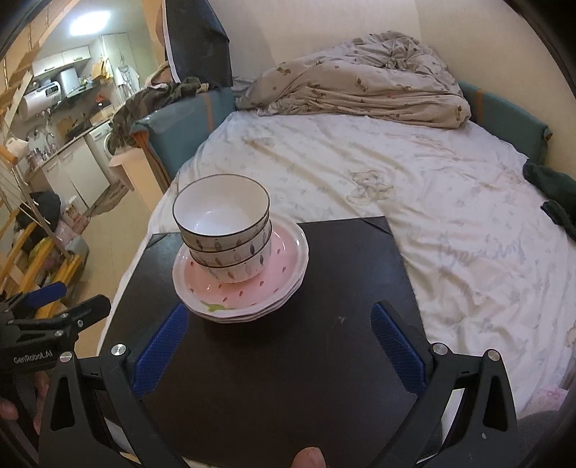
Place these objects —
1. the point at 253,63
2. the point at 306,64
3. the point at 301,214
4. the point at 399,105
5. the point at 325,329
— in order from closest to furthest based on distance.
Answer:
the point at 325,329
the point at 301,214
the point at 399,105
the point at 306,64
the point at 253,63

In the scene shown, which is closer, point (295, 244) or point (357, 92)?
point (295, 244)

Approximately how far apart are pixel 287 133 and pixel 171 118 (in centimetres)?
41.1

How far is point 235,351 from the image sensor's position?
0.249 meters

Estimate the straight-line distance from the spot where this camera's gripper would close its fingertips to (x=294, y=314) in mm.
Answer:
159

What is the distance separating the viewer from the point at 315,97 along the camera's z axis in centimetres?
90.1

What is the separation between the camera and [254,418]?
186 mm

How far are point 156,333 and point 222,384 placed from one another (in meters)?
0.196

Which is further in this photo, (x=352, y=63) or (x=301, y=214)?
(x=352, y=63)

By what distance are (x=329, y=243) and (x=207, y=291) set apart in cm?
20.3

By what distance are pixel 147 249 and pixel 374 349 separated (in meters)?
0.456

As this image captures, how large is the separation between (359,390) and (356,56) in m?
1.509

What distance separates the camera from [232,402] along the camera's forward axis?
0.665 ft

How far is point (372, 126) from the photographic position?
69.1cm

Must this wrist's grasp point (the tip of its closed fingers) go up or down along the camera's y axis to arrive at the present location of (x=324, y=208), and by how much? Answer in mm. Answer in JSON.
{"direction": "up", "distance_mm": 97}

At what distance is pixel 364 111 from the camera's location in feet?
2.642

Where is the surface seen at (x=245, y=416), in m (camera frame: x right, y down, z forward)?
(-0.038, 0.199, 0.189)

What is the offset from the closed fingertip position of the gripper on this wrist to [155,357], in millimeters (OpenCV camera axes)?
(-52, 12, -57)

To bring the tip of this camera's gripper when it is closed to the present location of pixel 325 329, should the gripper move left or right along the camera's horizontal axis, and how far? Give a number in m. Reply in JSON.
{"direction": "right", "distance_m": 0.056}

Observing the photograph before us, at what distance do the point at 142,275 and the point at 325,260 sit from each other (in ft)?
1.104

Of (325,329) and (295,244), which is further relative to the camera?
(295,244)

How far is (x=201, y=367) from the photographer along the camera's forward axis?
0.778ft

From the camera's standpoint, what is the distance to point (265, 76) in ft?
3.234

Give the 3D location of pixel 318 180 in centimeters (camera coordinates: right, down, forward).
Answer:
(9.0, -13.3, 48.6)

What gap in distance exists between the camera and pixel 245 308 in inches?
9.62

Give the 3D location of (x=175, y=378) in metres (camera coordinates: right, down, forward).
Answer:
(-0.137, 0.184, 0.226)

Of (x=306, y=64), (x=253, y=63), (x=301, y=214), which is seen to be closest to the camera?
(x=301, y=214)
